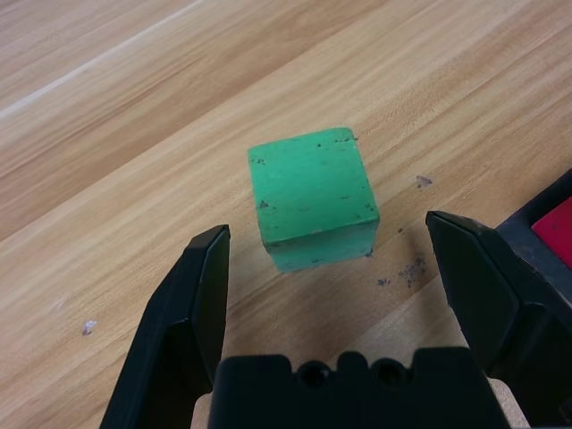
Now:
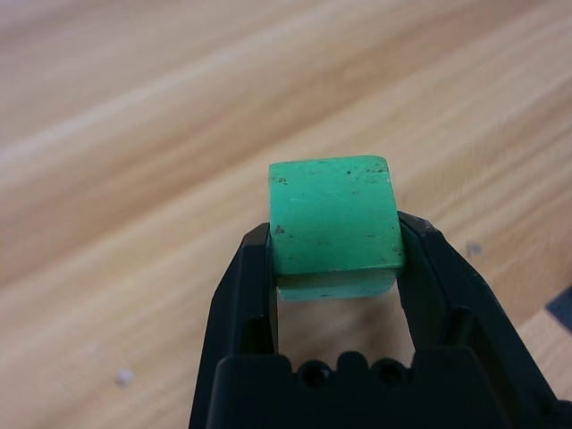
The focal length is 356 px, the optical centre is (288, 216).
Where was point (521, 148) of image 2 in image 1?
[475, 79]
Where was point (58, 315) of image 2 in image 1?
[25, 276]
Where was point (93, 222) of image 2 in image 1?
[55, 187]
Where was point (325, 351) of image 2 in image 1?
[279, 289]
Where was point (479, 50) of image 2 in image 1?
out of view
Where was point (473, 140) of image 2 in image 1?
[427, 76]
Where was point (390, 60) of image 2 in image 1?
[344, 3]
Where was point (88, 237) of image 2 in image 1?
[50, 201]
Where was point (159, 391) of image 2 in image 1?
[122, 337]
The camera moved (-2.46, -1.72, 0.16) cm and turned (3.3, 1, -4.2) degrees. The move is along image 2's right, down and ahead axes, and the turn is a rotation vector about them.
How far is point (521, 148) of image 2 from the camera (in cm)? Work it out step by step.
In image 1: (475, 79)
Lens distortion: small
Without the rotation = (475, 79) rotated by (-3.3, -1, 4.2) degrees = (472, 116)
Parallax in x = 472 − 521 = -49 px
Pixels from centre = 472 − 288 = 184 px
Depth = (focal length × move right − pixels from centre × move ahead) ÷ parallax = (356 × (-2.46) − 184 × 0.16) ÷ (-49) = (-875.76 − 29.44) ÷ (-49) = -905.2 ÷ (-49) = 18.5 cm
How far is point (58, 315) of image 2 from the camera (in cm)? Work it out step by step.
In image 1: (25, 276)
Lens distortion: small
Without the rotation = (25, 276) rotated by (-3.3, -1, 4.2) degrees = (8, 278)
Parallax in x = 8 − 58 = -50 px
Pixels from centre = 8 − 288 = -280 px
Depth = (focal length × move right − pixels from centre × move ahead) ÷ parallax = (356 × (-2.46) − (-280) × 0.16) ÷ (-50) = (-875.76 − (-44.8)) ÷ (-50) = -830.96 ÷ (-50) = 16.6 cm
